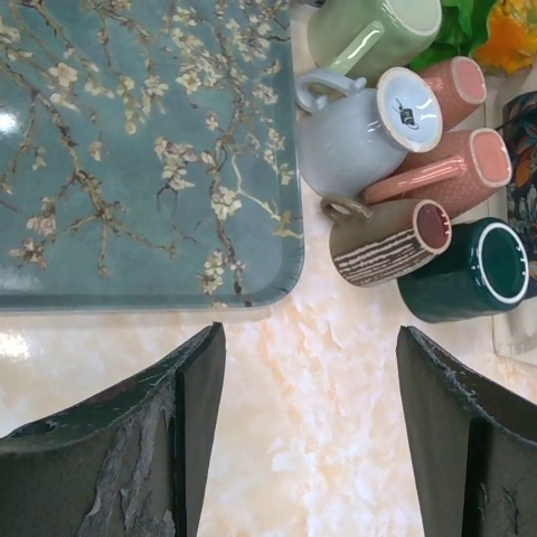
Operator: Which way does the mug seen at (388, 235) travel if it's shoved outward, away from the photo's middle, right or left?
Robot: right
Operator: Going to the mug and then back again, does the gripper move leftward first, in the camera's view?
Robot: no
